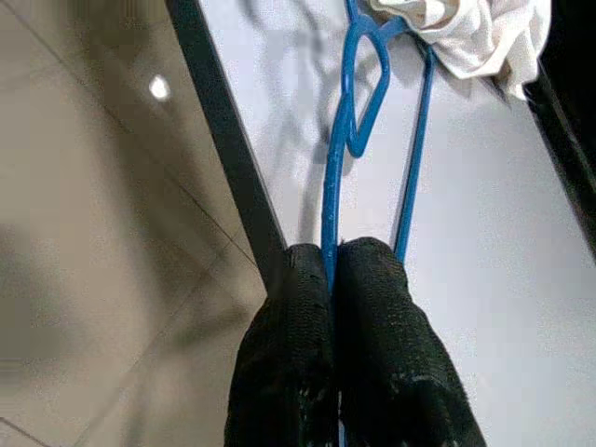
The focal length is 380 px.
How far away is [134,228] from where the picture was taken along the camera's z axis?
31.85 inches

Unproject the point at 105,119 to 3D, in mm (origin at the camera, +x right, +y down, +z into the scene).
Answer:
(-432, -228, 830)

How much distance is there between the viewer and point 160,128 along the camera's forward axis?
907 mm

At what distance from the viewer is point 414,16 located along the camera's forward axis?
0.208 metres

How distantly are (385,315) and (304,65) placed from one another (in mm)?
122

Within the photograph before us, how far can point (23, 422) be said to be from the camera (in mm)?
585

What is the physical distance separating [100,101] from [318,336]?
0.935 m

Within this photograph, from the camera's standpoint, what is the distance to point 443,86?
0.262 metres

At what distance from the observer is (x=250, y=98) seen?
5.10 inches

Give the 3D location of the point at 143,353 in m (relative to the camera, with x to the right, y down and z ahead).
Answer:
(-0.306, 0.263, 0.736)

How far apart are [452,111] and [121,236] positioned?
724 millimetres

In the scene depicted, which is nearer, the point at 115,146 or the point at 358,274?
the point at 358,274

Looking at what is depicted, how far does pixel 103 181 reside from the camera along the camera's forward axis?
0.798 m

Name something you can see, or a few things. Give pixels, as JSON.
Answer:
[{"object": "blue hanger", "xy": [333, 187]}]

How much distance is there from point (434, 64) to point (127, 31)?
3.000ft

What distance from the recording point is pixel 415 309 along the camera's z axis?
68 millimetres

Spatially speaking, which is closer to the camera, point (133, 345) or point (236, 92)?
point (236, 92)
